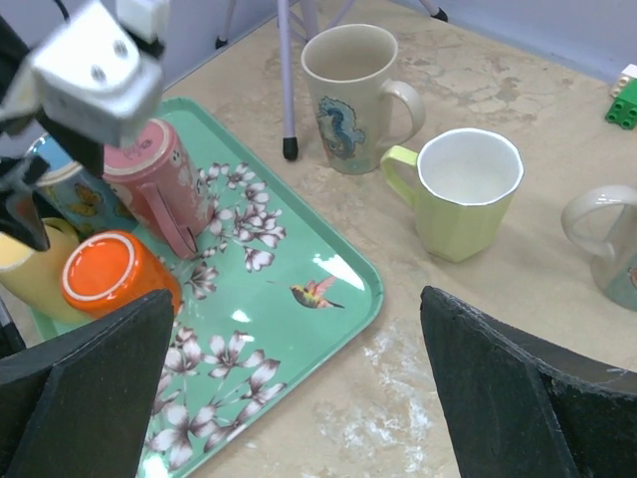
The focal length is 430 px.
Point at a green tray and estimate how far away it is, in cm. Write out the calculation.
Pixel: (256, 336)
Edge pixels: (183, 287), (382, 285)
Span in the image = √((382 - 183)² + (287 - 285)²) = 199 px
Actual span ≈ 20.9 cm
Distance = focal length × actual span / span in the image = 430 × 20.9 / 199 = 45.2 cm
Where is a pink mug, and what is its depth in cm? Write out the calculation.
Pixel: (150, 174)
Edge pixels: (131, 213), (198, 173)
Span in the image = √((198 - 131)² + (213 - 173)²) = 78 px
Actual span ≈ 8.0 cm
Distance = focal length × actual span / span in the image = 430 × 8.0 / 78 = 44.1 cm
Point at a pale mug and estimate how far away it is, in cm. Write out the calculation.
Pixel: (349, 55)
Edge pixels: (314, 111), (405, 83)
Span in the image = √((405 - 314)² + (111 - 83)²) = 95 px
Actual span ≈ 9.3 cm
Distance = focal length × actual span / span in the image = 430 × 9.3 / 95 = 42.1 cm
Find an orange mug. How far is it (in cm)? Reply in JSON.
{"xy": [111, 273], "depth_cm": 38.5}
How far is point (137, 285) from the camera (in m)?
0.385
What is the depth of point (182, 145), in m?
0.436
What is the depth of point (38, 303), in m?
0.422
